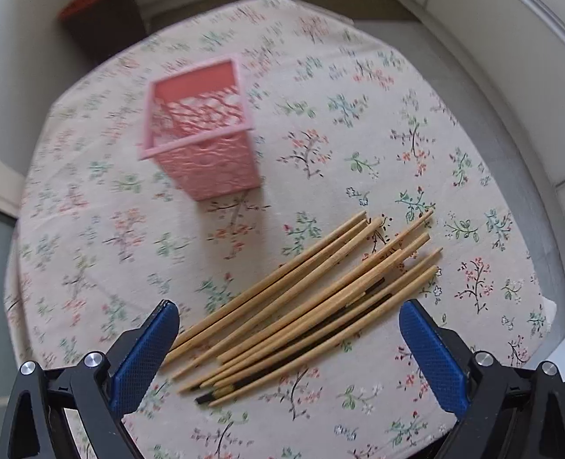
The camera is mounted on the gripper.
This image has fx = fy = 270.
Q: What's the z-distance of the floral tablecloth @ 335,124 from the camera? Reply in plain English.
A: Roughly 0.268 m.
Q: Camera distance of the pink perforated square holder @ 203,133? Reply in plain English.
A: 0.155 m, roughly.
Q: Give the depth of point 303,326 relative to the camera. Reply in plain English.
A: Roughly 0.207 m from the viewpoint.
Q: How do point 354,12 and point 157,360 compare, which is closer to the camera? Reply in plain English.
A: The closer one is point 157,360.
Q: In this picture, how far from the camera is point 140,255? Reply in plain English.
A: Estimated at 0.236 m.
